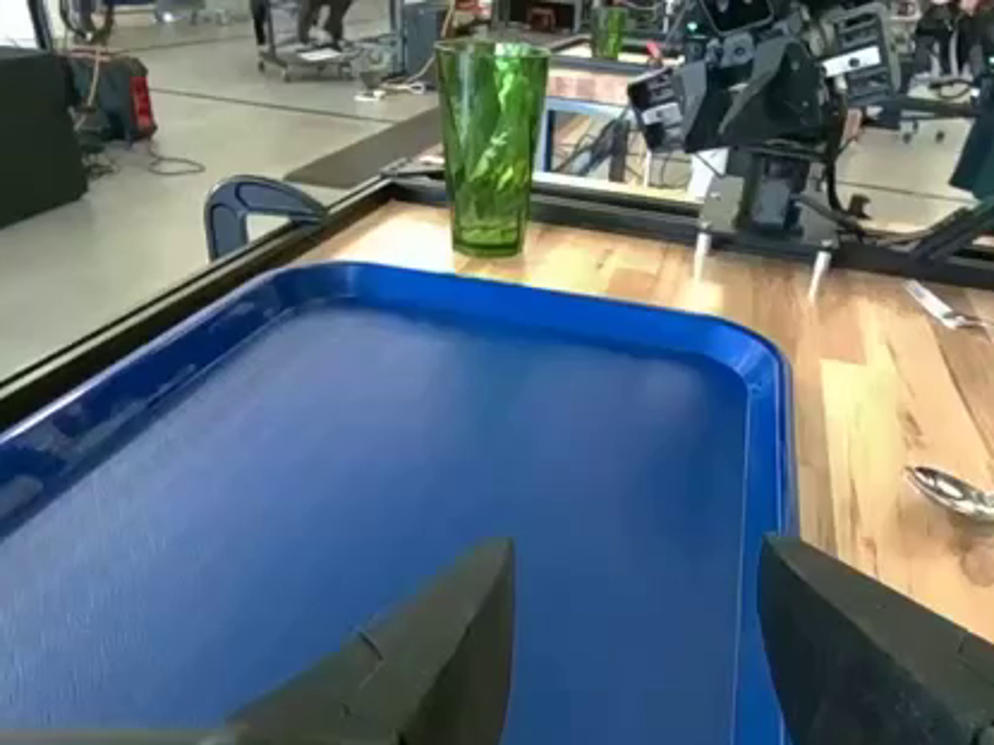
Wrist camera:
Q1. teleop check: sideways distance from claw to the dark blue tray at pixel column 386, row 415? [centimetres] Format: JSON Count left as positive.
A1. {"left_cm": 11.6}

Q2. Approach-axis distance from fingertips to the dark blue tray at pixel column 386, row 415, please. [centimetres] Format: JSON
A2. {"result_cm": 31.3}

